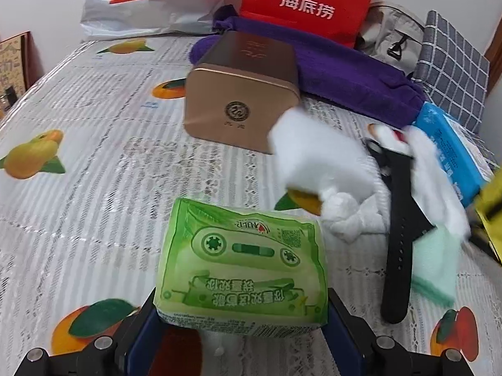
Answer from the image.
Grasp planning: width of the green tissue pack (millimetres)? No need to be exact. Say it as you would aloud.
Seventy millimetres.

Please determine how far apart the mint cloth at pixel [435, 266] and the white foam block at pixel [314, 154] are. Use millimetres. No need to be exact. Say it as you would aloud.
One hundred twenty-seven millimetres.

